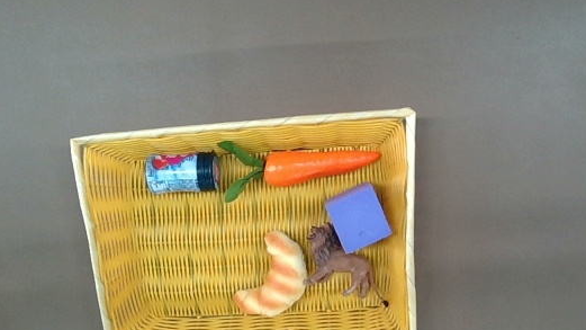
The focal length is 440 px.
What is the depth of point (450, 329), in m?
0.58
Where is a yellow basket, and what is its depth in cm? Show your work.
Location: (171, 255)
Opposite edges: (91, 256), (412, 229)
Apparent span = √((412 − 91)² + (256 − 229)²) = 322 px
Actual span ≈ 38.1 cm
Distance = focal length × actual span ÷ apparent span = 440 × 38.1 ÷ 322 = 52.1 cm
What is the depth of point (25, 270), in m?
0.59
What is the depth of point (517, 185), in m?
0.55
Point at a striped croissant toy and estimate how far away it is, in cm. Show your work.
Location: (284, 286)
Opposite edges: (258, 314), (295, 243)
Apparent span = √((295 − 258)² + (314 − 243)²) = 80 px
Actual span ≈ 10.5 cm
Distance = focal length × actual span ÷ apparent span = 440 × 10.5 ÷ 80 = 57.8 cm
